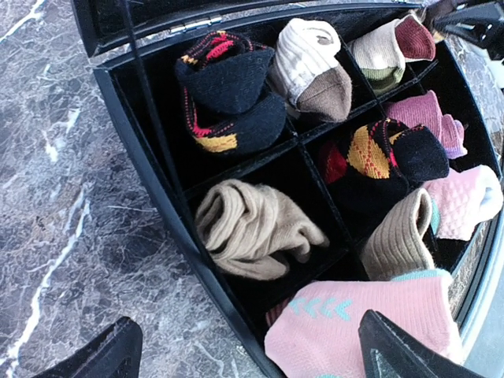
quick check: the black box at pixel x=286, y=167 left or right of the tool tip right
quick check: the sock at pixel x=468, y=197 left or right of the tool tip right
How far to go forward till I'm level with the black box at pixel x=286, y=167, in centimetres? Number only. 10.1
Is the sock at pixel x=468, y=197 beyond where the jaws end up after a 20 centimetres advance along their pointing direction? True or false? False
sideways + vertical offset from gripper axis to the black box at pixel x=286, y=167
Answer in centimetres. 2.3 to the right, then 3.1 up
